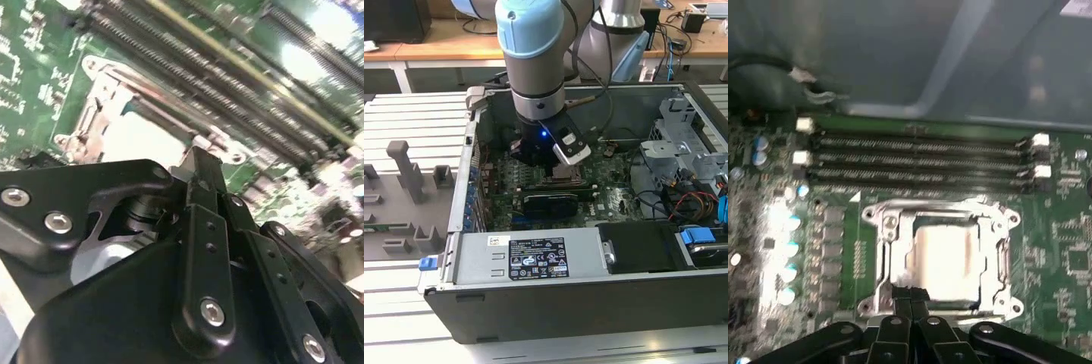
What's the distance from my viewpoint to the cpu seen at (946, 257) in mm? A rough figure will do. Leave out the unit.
183

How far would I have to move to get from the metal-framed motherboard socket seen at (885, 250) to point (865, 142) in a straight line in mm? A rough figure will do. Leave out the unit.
70

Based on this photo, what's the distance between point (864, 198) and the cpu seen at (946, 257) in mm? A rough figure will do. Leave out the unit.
63

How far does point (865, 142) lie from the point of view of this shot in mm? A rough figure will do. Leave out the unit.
195

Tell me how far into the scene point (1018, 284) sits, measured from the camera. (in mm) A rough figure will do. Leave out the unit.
197

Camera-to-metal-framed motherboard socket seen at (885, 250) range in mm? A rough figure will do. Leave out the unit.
182

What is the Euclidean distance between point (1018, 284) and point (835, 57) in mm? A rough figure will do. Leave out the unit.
173

